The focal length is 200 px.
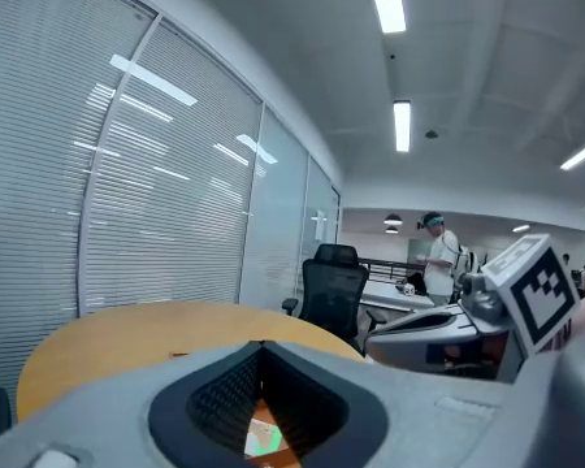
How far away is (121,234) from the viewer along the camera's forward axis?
0.718 m

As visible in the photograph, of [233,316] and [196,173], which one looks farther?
[196,173]

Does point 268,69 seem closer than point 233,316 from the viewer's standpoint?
No

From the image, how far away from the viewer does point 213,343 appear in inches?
22.17

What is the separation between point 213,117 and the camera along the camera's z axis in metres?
1.171

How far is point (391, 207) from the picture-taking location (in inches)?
162.93

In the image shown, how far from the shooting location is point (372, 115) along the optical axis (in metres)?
3.116

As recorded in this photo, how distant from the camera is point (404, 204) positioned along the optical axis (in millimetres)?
4043

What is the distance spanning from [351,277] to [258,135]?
143.2 cm

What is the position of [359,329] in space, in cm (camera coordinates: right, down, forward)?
(104.1, 142.6, 273.8)

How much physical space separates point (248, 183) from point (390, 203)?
3.645m

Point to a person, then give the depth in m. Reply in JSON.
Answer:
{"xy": [436, 248], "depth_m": 1.812}

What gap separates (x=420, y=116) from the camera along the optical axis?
297.9cm

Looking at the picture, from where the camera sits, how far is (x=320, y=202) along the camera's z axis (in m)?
3.169

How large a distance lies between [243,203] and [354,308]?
1.200m

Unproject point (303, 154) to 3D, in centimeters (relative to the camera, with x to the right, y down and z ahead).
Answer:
(15.7, -104.2, 248.0)

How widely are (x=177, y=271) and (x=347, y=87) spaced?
3.282m

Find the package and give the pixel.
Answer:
(261, 438)

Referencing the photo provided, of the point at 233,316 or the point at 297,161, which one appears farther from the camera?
the point at 297,161
